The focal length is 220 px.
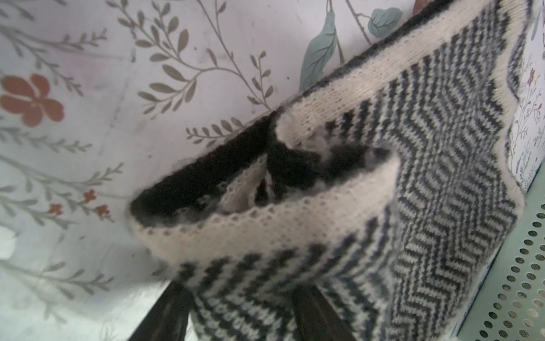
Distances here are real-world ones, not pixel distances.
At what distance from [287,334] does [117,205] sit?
8.5 cm

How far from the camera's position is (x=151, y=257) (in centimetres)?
9.0

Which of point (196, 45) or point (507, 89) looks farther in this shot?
point (507, 89)

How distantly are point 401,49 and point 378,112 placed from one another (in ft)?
0.112

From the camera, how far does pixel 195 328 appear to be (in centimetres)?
9.5

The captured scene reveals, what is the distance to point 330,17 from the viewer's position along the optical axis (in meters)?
0.113

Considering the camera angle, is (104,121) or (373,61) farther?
(373,61)

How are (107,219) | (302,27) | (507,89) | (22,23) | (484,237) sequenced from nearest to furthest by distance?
(22,23)
(107,219)
(302,27)
(507,89)
(484,237)

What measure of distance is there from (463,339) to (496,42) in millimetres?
415

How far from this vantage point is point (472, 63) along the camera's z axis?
0.508 ft

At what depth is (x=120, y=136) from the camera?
2.92 inches

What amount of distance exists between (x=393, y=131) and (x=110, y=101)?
0.438ft

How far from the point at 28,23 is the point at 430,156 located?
20.1 centimetres

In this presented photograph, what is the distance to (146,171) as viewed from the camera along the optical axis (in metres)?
0.082

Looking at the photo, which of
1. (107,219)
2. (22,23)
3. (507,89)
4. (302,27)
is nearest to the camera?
(22,23)

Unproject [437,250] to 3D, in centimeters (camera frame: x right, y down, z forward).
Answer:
(13.0, 5.9, 19.9)

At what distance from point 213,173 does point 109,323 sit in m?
0.069

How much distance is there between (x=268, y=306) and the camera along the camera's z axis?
89 millimetres

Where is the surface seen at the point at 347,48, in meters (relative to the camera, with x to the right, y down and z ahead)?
(0.040, -0.062, 0.123)

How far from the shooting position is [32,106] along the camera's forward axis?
5.9 cm

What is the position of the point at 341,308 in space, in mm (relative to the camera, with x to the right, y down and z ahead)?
(26, 51, 95)

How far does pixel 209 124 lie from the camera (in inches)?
3.59

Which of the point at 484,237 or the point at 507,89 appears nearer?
the point at 507,89
